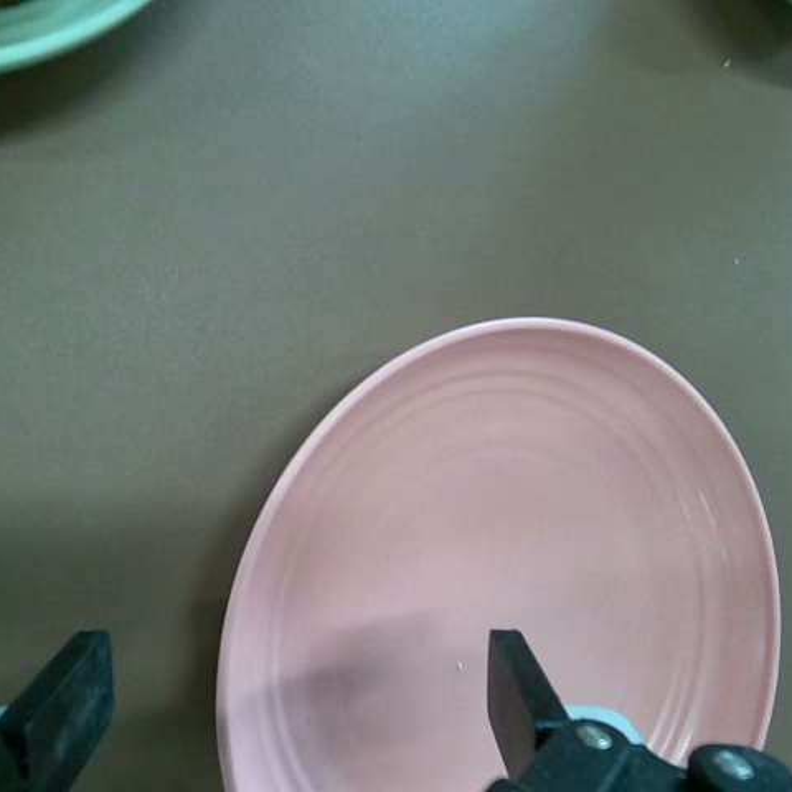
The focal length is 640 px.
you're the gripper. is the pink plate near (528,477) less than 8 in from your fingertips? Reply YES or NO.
YES

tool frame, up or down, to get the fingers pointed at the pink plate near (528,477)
up

